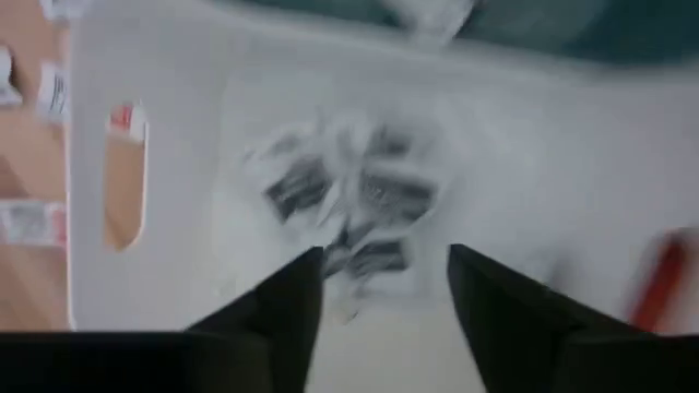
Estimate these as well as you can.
Input: For a student exercise: find the displacement, in the gripper frame, from the fingertips to the white bin at (229, 70). I need it in centimetres.
Output: Left: 7.1 cm, up: 5.3 cm, forward: 8.9 cm.
Input: how much the gripper must go left-right, up-down and front-back for touching the small white packet at (51, 98), in centimetres?
Output: Left: 17.9 cm, up: 3.8 cm, forward: 10.8 cm.
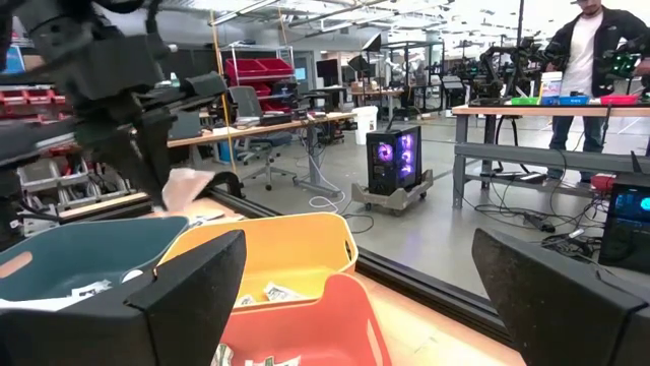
Input: For a student exercise: find the displacement, in the gripper frame, from the fingertips to the yellow bin at (301, 247). I need it in centimetres.
Output: Left: 4.5 cm, down: 18.3 cm, forward: 29.1 cm.
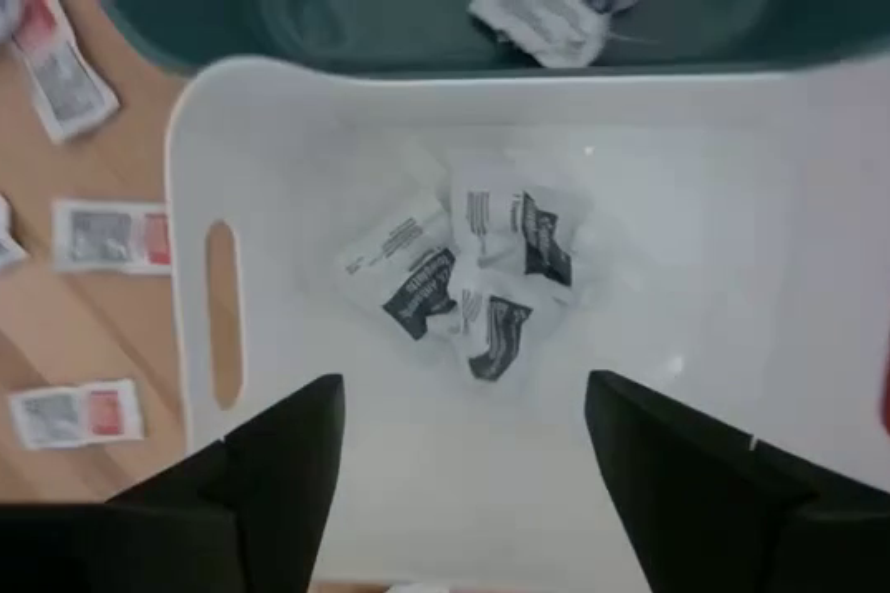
Input: For a student exercise: find the displacement, in the gripper frame, from the fingertips to the white bin at (758, 176). I need it in centimetres.
Output: Right: 11.0 cm, up: 3.0 cm, forward: 9.3 cm.
